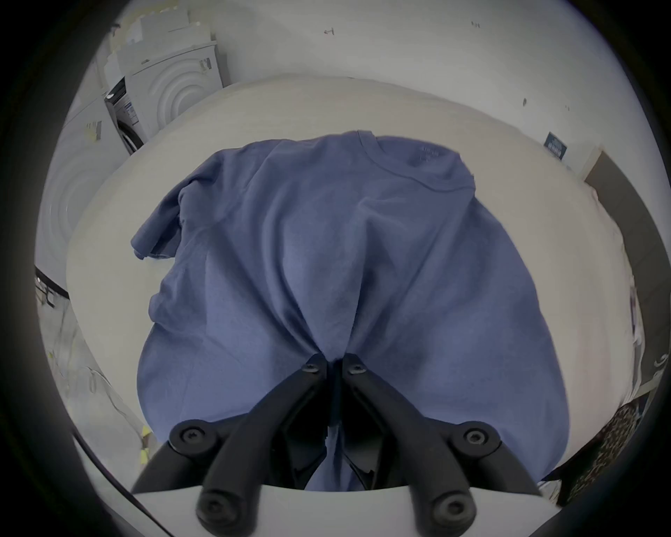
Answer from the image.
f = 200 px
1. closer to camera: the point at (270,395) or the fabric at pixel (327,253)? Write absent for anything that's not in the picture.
the point at (270,395)
